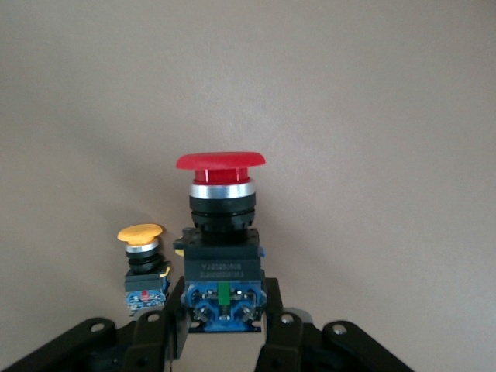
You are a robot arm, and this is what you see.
- Would a depth camera at this viewpoint give the red mushroom-capped push button at column 215, row 168 a greater depth reading than the orange-yellow-capped button at column 143, row 234?
- No
- Where, left or right, would the orange-yellow-capped button at column 143, row 234 be in a left-right mirrored copy of the picture?
- Right
- Suppose the wrist-camera picture is spun 180 degrees. Of the red mushroom-capped push button at column 215, row 168 or the orange-yellow-capped button at column 143, row 234, which ends up closer to the image's top?
- The orange-yellow-capped button
- If your eyes travel up the frame, which of the red mushroom-capped push button at column 215, row 168 or the orange-yellow-capped button at column 143, row 234 is the final one they meet?
- The red mushroom-capped push button
